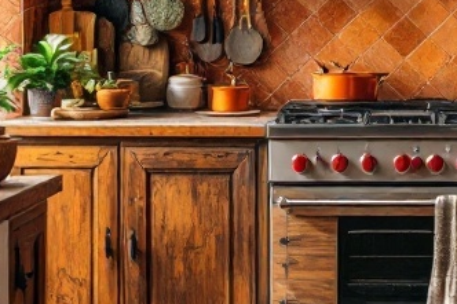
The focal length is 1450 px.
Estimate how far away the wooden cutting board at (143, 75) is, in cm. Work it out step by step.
Edge pixels: (134, 43), (134, 104)
True size ≈ 24.5 cm
Apparent size = 104 - 43 = 61 px
Depth = focal length * true size / apparent size = 1450 * 24.5 / 61 = 582.4 cm
